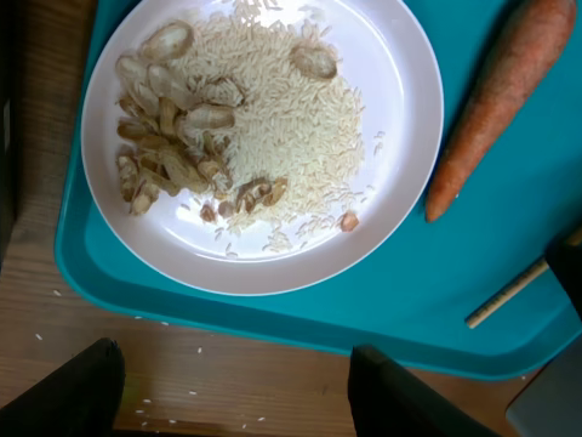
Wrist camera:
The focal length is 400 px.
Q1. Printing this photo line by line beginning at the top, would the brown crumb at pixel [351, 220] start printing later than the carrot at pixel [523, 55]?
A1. yes

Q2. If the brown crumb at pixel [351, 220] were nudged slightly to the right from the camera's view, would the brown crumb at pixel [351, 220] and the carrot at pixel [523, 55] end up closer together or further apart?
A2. closer together

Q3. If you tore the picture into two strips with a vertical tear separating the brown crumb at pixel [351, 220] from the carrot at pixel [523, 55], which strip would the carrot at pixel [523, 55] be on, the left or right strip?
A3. right

